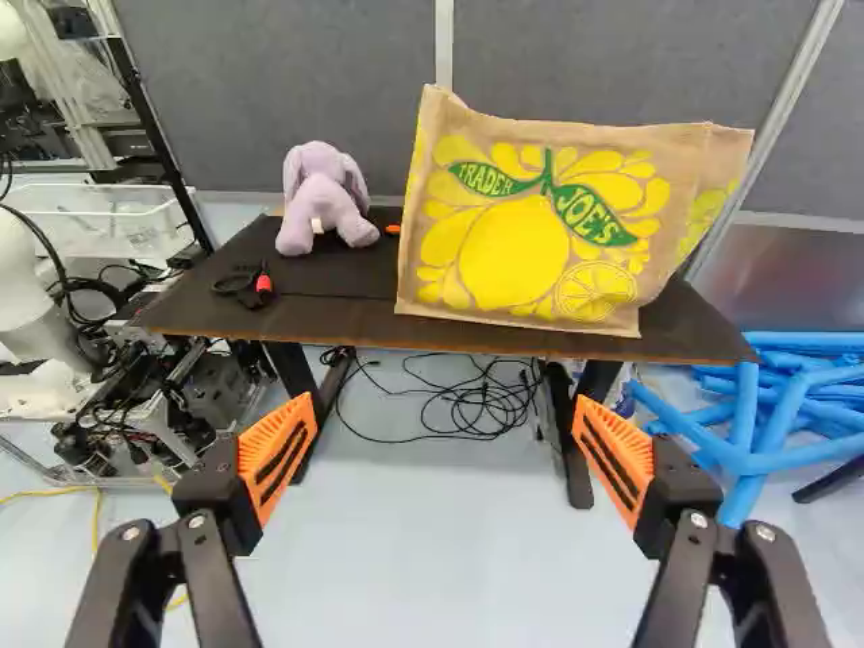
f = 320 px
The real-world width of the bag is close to 30.9 centimeters.
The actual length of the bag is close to 44.6 centimeters.
